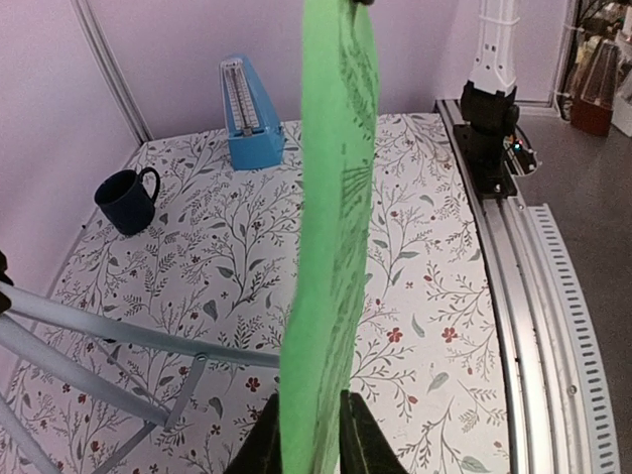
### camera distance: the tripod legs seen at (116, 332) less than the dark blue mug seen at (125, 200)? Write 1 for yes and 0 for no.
1

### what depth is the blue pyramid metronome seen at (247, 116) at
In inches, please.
21.9 in

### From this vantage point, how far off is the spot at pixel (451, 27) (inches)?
22.1 in

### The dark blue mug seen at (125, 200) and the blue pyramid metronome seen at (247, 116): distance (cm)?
24.9 cm

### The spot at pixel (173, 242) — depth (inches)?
20.6 in

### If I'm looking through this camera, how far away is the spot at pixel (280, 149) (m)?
0.619 m

